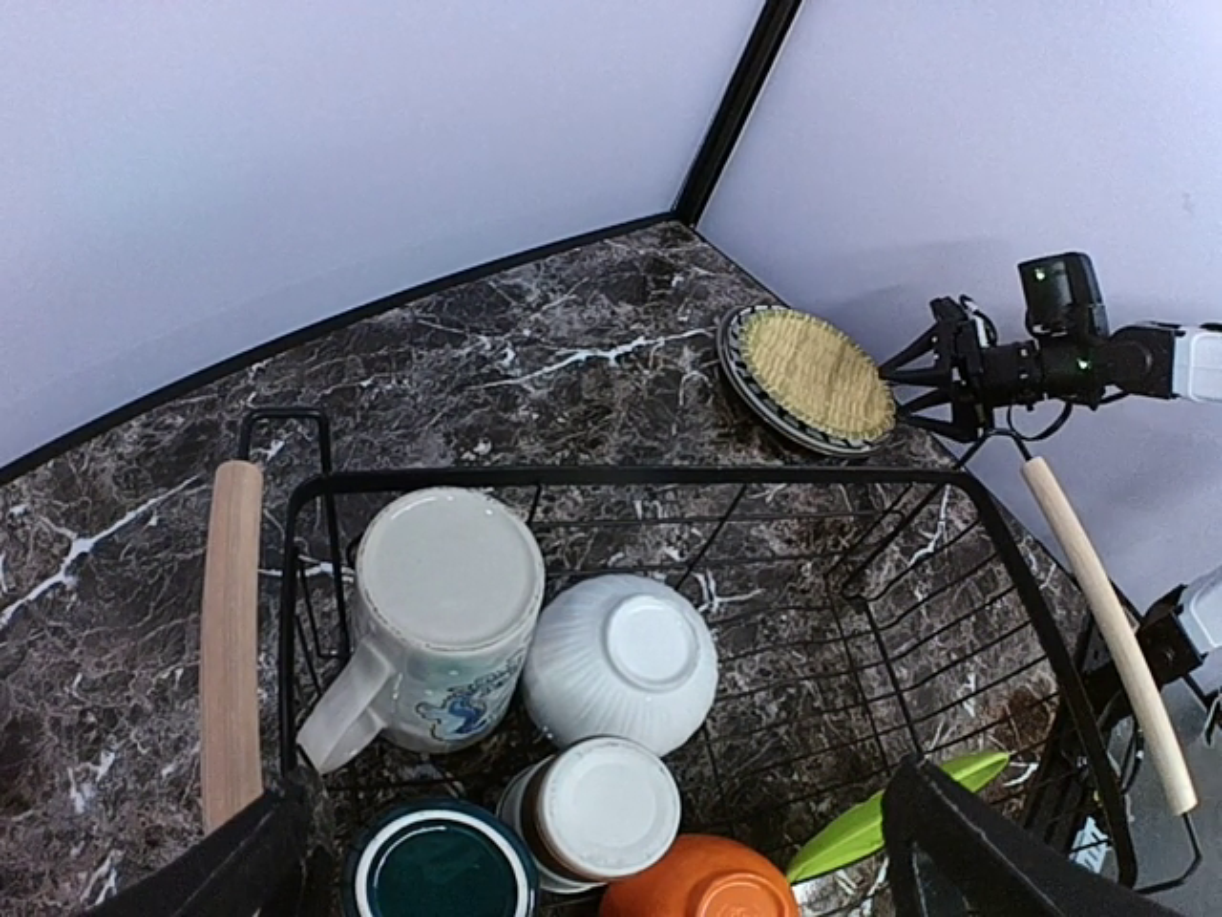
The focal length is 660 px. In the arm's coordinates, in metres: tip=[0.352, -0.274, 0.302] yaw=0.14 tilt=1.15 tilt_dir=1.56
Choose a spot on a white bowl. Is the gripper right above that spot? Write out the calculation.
White bowl: pixel (621, 660)
Spot straight below the gripper: (473, 876)
Offset right in the picture ≈ 0.071 m
Offset up in the picture ≈ 0.114 m
Picture right, in the arm's axes = (cos(yaw), sin(yaw)) = (cos(0.14), sin(0.14)) = (0.990, 0.140)
Picture up, in the arm's axes = (-sin(yaw), cos(yaw)) = (-0.140, 0.990)
Move = offset right * picture right + offset up * picture up = 0.071 * (0.990, 0.140) + 0.114 * (-0.140, 0.990) = (0.054, 0.123) m
Goal = tip + move = (0.352, -0.274) + (0.054, 0.123) = (0.406, -0.151) m
Length of the move = sqrt(0.054^2 + 0.123^2) = 0.134 m
Lined up (within 0.02 m)? 0.134 >= 0.02, so no
